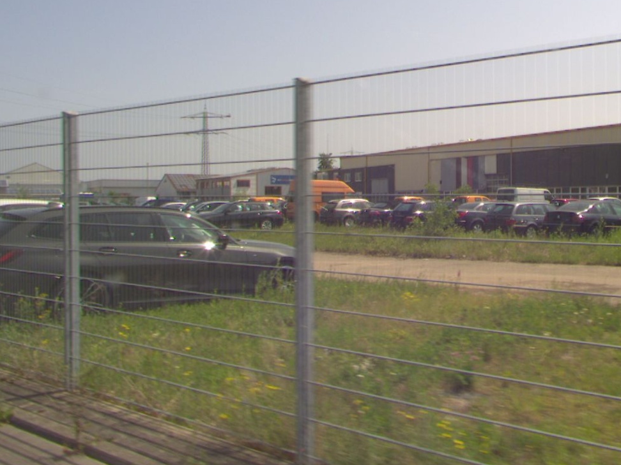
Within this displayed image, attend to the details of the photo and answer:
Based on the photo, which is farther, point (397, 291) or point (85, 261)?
point (397, 291)

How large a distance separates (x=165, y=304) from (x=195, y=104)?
508 cm

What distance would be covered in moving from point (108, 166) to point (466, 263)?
41.2 feet

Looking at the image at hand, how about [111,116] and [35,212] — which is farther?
[35,212]

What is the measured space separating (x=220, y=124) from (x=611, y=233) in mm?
17324

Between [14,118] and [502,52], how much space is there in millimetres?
4553

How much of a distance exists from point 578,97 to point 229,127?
2190mm

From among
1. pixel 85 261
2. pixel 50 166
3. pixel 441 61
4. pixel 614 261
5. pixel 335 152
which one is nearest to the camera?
pixel 441 61

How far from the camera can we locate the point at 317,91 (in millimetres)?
3539

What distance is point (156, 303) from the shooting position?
8.84 m

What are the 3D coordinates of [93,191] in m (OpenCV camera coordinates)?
(-1.56, -0.31, 5.01)

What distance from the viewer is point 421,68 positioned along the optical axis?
288 cm

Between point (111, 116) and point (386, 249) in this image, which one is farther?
point (386, 249)

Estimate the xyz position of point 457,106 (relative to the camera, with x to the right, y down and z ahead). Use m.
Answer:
(0.68, -0.56, 2.81)

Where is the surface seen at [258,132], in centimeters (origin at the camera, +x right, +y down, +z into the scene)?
(-30, -57, 381)

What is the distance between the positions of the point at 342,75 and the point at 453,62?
64cm

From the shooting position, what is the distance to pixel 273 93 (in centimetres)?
364

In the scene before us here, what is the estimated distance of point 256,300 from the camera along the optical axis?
8.63 meters

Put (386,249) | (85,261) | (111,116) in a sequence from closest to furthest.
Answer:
(111,116) < (85,261) < (386,249)

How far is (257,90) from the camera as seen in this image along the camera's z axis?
3778 mm

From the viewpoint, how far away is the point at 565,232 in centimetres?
1859

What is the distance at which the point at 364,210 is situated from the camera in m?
29.4

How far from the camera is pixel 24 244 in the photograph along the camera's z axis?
229 inches
